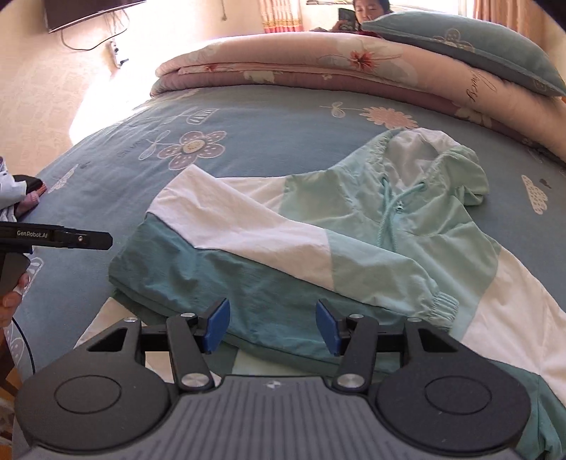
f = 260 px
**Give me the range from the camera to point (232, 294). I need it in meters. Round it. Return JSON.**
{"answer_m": 0.26}

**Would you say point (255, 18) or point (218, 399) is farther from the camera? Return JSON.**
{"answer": "point (255, 18)"}

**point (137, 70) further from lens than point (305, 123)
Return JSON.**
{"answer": true}

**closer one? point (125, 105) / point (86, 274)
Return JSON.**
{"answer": "point (86, 274)"}

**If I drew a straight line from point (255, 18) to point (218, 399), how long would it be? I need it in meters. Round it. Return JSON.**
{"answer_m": 2.87}

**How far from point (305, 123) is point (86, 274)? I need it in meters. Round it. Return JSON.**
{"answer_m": 0.53}

